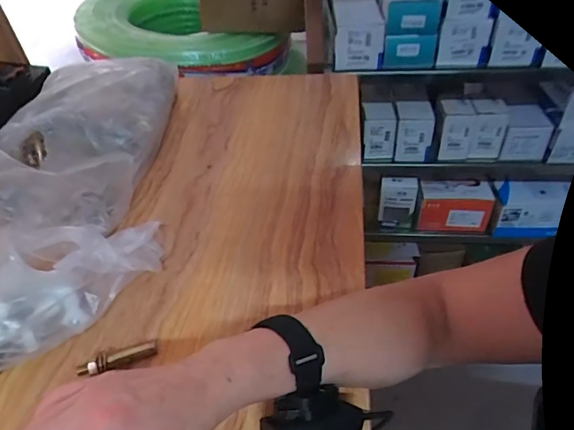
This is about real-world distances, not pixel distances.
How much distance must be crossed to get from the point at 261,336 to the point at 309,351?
0.04 metres

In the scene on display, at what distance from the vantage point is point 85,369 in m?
0.37

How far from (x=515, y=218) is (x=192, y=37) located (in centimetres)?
84.1

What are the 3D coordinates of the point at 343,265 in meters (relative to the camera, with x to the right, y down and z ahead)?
(0.060, 0.053, 0.463)

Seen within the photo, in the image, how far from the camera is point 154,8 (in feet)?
4.06

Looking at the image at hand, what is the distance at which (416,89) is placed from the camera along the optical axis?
91.6 cm

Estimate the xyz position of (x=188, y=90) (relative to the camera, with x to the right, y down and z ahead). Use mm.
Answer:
(-181, -228, 799)

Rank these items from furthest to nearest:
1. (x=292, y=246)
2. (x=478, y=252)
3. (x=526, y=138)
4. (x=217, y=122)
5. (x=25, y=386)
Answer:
(x=478, y=252) > (x=526, y=138) > (x=217, y=122) > (x=292, y=246) > (x=25, y=386)

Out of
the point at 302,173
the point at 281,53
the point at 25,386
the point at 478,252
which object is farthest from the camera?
the point at 478,252

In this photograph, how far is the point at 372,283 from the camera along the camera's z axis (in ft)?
3.84

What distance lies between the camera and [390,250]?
120.6 cm

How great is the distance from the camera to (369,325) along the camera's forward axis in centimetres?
33.8

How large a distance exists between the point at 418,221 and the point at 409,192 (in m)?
0.09

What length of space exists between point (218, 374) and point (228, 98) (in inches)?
22.31

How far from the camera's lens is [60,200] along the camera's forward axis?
0.50 meters

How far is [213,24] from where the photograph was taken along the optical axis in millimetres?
1087

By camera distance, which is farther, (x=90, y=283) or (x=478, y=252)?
(x=478, y=252)

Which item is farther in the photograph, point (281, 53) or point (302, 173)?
point (281, 53)

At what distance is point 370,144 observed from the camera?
0.95 meters

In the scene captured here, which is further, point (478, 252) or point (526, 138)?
point (478, 252)

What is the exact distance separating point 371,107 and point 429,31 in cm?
22.2

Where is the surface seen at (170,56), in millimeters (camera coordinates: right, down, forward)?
(-245, -334, 918)

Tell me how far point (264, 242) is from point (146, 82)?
0.36m
